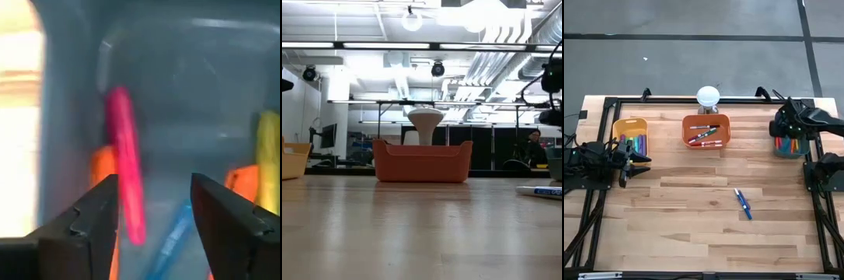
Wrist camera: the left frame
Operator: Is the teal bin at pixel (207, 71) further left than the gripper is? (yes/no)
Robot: no
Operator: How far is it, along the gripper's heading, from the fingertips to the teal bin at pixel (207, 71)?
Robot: The teal bin at pixel (207, 71): 49 millimeters.
